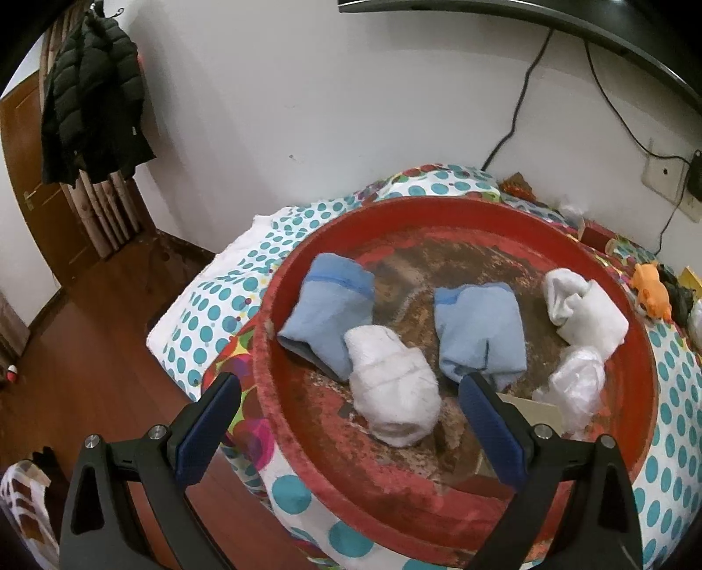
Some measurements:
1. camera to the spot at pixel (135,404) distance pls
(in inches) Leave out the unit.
32.1
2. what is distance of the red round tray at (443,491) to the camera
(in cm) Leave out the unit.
11.5
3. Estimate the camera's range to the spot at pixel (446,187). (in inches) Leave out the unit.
13.3
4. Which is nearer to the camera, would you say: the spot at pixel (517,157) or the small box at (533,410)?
small box at (533,410)
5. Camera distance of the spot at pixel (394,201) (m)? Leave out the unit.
0.273
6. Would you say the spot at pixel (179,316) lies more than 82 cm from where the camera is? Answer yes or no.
no
